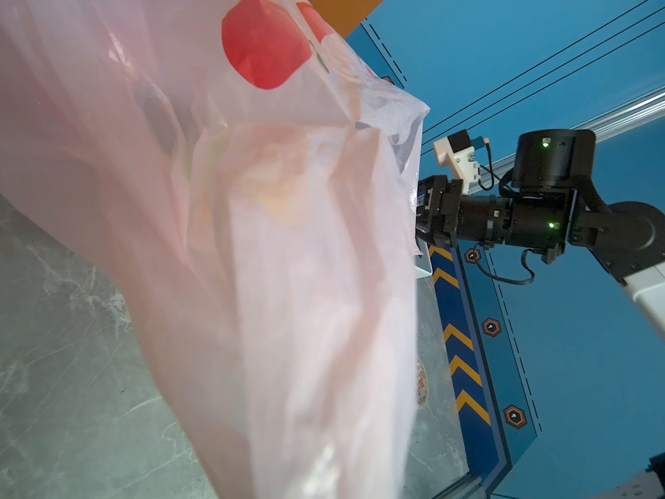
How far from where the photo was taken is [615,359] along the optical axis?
2.108ft

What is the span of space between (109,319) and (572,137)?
0.49 meters

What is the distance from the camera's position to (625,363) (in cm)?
63.3

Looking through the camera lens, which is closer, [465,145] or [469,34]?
[465,145]

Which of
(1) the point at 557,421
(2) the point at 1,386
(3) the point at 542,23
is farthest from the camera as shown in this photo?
(1) the point at 557,421

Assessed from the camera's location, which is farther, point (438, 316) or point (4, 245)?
point (438, 316)

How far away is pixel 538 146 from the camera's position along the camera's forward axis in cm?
33.2

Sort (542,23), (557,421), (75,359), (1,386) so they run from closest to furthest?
(1,386), (75,359), (542,23), (557,421)

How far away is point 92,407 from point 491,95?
84.6 cm

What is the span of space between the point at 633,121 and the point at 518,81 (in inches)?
12.65

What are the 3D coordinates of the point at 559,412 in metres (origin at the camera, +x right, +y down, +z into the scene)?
(0.507, 0.341, 0.667)

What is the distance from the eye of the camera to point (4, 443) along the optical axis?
16.3 cm

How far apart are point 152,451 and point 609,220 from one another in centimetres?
46.4

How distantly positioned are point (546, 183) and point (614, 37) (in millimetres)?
500

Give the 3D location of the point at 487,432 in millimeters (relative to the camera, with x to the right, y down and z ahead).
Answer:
(383, 426, 731)

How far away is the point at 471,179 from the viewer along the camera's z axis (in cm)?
40.6

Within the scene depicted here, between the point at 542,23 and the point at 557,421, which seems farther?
the point at 557,421

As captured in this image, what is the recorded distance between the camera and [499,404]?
2.407 ft

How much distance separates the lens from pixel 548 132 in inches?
12.96

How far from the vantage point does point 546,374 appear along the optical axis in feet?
2.29

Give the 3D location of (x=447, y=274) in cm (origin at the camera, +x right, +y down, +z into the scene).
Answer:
(35.5, 7.3, 90.5)

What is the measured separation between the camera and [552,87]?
25.98 inches

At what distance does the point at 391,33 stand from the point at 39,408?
67.9 cm
